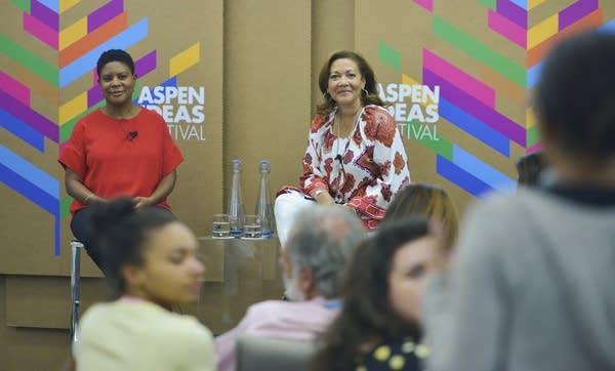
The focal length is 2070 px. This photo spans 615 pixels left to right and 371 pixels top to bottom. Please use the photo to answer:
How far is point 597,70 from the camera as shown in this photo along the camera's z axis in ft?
8.32

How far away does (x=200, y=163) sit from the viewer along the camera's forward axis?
1045 cm

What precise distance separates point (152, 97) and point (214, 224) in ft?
2.67

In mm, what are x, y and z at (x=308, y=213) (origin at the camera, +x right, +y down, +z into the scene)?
(1, 62, 4524)

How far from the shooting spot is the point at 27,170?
1073 centimetres

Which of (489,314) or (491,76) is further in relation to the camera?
(491,76)

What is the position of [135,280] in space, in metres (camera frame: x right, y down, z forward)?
(-0.36, 0.20, 4.37)

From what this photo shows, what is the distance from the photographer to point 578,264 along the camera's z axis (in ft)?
8.45

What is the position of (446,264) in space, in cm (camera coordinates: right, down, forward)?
(20, 11, 295)

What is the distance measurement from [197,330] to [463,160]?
247 inches

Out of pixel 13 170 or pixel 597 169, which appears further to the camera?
pixel 13 170

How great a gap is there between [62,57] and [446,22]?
2021 millimetres

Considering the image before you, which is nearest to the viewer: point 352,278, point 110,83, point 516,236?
point 516,236

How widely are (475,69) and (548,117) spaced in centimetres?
758

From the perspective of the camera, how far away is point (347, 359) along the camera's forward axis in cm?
380

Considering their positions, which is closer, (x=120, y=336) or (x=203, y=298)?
(x=120, y=336)

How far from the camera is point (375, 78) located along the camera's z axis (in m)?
9.93

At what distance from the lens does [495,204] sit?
2.62 meters

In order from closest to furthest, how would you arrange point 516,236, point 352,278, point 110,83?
point 516,236 → point 352,278 → point 110,83

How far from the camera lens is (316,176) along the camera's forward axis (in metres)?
9.69

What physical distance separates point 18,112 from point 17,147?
183mm

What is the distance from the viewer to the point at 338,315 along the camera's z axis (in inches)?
155

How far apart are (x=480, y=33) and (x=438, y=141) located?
0.57 metres
